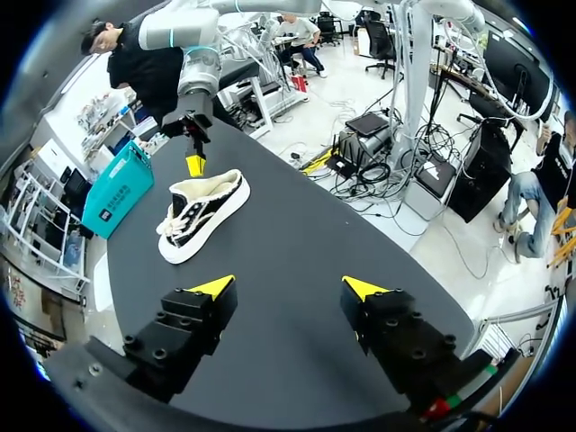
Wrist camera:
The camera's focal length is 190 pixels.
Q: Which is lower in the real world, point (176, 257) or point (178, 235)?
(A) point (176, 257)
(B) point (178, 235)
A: (A) point (176, 257)
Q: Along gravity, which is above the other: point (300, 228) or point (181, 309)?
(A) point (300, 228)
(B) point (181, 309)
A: (B) point (181, 309)
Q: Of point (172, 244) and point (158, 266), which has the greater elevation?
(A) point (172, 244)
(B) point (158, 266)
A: (A) point (172, 244)
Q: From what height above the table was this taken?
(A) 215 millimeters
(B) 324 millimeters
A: (B) 324 millimeters
